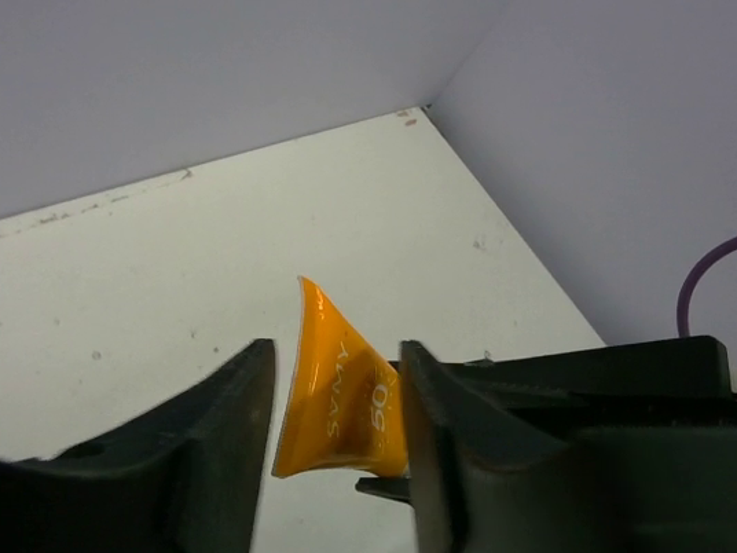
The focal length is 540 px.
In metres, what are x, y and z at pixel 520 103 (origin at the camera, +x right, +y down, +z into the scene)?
(0.232, -0.264, 0.832)

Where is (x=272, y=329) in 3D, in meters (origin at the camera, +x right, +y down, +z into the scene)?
(-0.102, 0.056, 0.568)

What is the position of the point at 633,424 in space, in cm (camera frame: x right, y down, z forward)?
(10.0, 5.6, 20.2)

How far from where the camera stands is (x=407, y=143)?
0.833 m

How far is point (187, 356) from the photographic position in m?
0.511

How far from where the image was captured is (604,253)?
2.693 feet

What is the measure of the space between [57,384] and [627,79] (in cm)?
75.8

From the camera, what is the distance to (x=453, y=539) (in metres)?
0.066

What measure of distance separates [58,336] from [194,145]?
249 mm

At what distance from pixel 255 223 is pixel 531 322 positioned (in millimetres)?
411

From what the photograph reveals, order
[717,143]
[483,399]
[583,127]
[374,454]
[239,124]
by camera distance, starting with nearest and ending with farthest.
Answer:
[483,399]
[374,454]
[239,124]
[717,143]
[583,127]

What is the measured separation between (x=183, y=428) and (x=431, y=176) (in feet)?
2.520

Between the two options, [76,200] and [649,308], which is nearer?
[76,200]

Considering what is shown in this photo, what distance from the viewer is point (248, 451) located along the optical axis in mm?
110

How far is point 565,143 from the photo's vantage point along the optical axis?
0.807 m

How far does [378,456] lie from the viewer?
152 millimetres

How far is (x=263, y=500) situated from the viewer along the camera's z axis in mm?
479

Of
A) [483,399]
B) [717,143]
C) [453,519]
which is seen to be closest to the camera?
[453,519]

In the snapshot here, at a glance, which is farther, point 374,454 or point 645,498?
point 374,454

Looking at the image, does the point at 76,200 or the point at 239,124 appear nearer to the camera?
the point at 76,200

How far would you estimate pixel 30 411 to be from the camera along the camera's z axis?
42.6 cm

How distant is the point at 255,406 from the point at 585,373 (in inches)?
5.10

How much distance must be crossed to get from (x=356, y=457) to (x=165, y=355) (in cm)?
40.9
